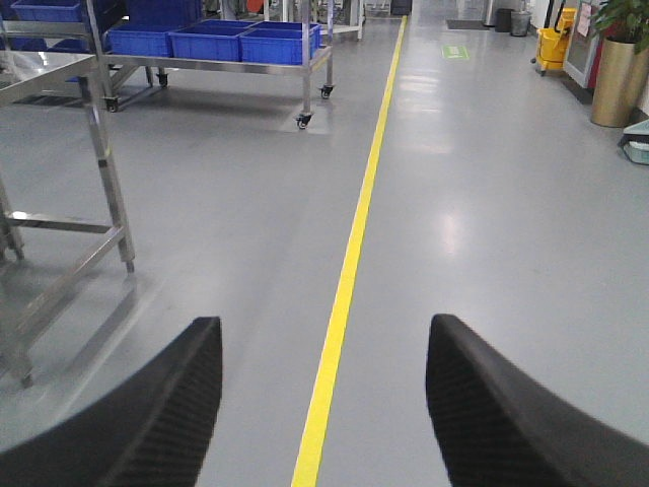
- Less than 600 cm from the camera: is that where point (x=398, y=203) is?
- yes
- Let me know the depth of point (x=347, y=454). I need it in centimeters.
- about 124.8 cm
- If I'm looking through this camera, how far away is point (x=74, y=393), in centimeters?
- about 140.2 cm
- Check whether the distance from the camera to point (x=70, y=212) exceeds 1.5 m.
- yes
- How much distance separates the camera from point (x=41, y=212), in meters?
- about 2.337 m
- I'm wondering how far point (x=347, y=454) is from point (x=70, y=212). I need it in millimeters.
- about 1762 mm
